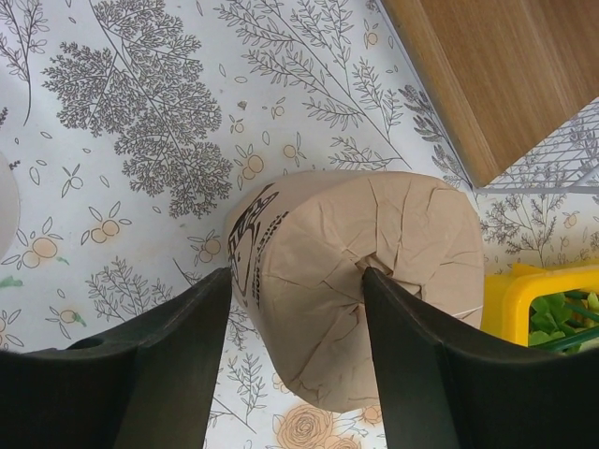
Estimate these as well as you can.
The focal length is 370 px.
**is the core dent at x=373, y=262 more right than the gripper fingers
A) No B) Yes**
B) Yes

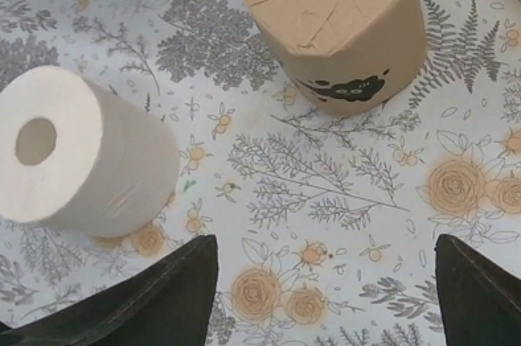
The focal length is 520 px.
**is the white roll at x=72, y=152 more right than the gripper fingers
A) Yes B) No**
B) No

